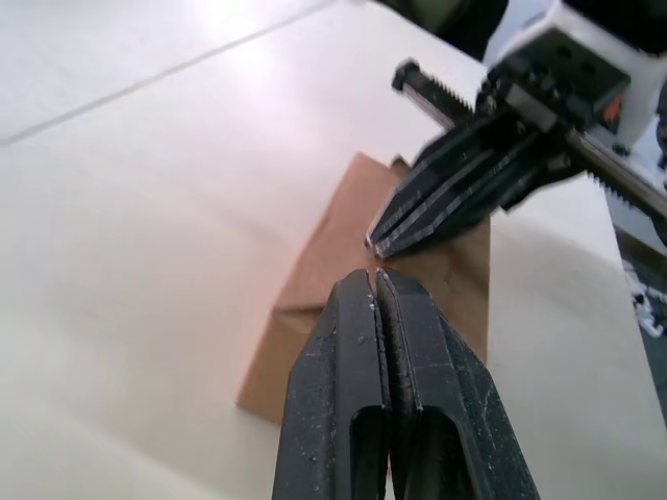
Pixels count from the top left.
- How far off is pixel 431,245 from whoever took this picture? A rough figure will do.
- 0.13 m
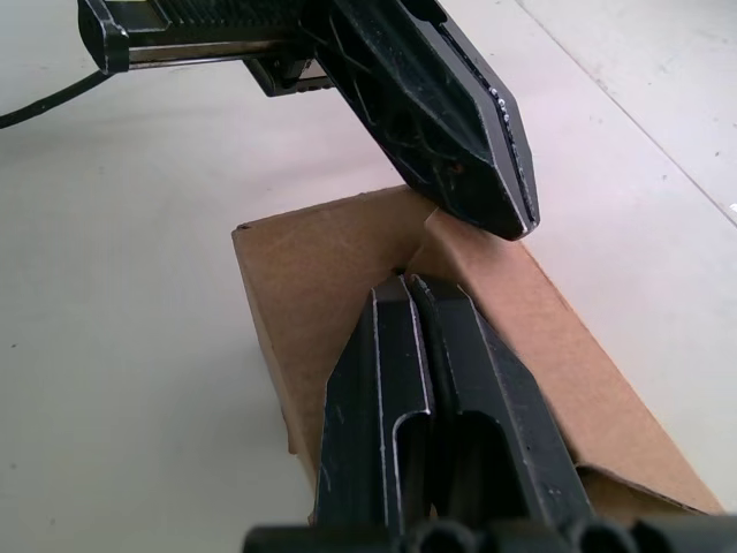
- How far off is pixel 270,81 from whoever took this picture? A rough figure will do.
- 0.12 m
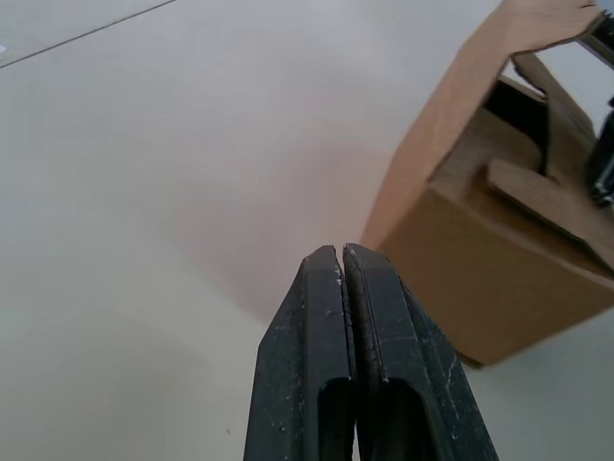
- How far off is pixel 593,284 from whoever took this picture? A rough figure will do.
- 0.11 m
